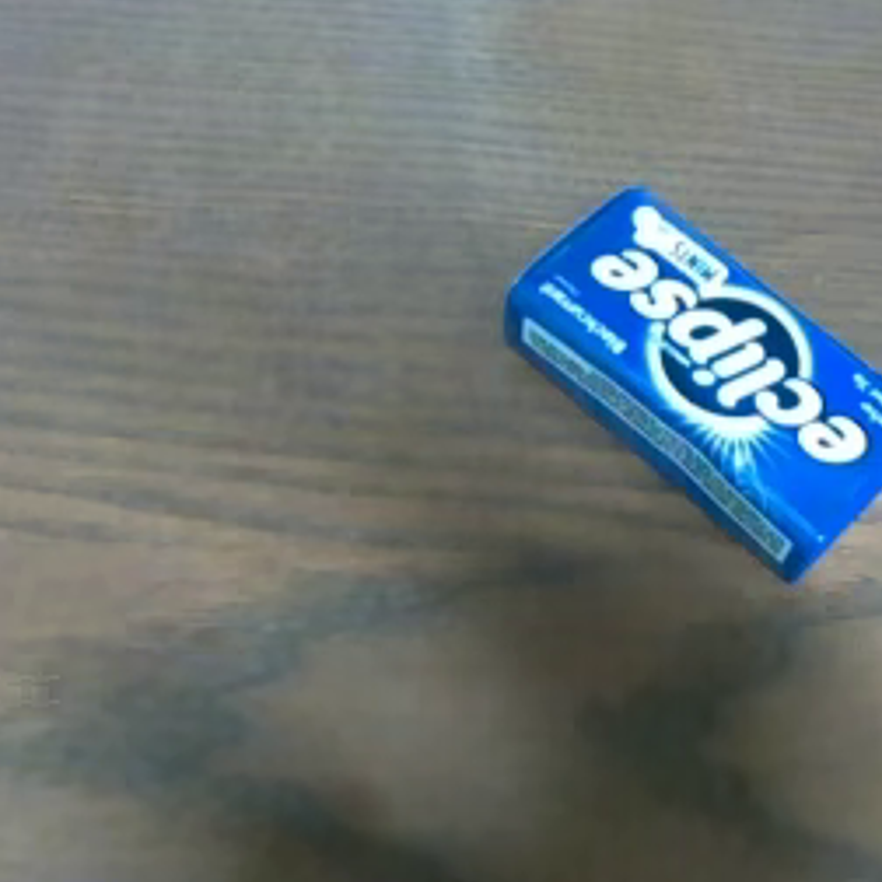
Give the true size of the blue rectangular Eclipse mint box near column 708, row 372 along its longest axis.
7.6 cm.
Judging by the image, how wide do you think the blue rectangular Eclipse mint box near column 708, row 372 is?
3.9 cm.
